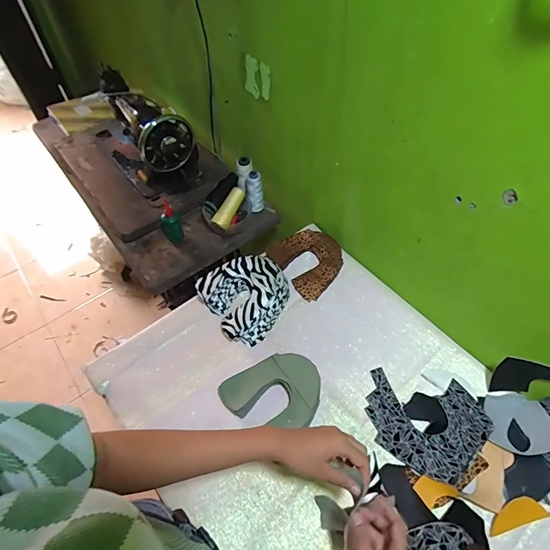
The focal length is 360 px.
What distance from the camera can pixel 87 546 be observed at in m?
0.21

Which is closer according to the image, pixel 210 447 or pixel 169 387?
pixel 210 447

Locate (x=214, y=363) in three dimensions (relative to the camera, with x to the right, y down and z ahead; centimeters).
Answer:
(-12.0, 17.6, 72.2)

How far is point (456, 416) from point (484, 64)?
549 mm

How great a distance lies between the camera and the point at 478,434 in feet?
2.07

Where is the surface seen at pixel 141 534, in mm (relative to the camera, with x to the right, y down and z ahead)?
(-93, 180, 252)

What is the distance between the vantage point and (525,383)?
0.65m

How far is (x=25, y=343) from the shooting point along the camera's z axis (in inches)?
59.35

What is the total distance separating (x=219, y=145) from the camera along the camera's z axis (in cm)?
108.4

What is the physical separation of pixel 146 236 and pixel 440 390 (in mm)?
745

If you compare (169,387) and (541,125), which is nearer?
(541,125)

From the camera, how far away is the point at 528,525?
1.879 feet

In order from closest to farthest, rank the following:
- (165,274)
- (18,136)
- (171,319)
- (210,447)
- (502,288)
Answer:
(210,447) < (502,288) < (171,319) < (165,274) < (18,136)

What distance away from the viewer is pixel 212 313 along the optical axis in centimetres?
77.9

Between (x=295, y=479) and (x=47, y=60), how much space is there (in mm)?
2447

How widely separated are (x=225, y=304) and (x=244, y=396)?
207 mm

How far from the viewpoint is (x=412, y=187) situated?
2.116ft

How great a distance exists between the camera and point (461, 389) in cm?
68.7

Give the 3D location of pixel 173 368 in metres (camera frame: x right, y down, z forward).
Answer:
(-0.202, 0.186, 0.717)

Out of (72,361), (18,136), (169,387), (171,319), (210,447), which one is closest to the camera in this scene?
(210,447)

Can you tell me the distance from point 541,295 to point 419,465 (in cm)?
33.0

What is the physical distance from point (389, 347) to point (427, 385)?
0.10 metres

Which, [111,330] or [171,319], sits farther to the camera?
[111,330]
